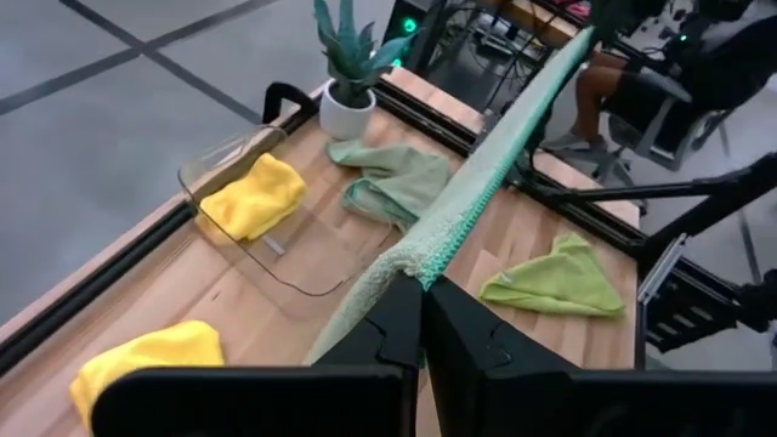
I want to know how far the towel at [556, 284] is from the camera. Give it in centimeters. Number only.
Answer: 69.7
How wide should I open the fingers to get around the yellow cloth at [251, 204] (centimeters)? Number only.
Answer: 9.0
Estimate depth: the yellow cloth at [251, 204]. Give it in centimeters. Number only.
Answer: 57.6
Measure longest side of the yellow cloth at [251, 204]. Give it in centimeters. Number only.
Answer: 15.3
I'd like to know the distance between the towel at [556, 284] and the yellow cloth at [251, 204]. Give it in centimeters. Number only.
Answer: 53.1
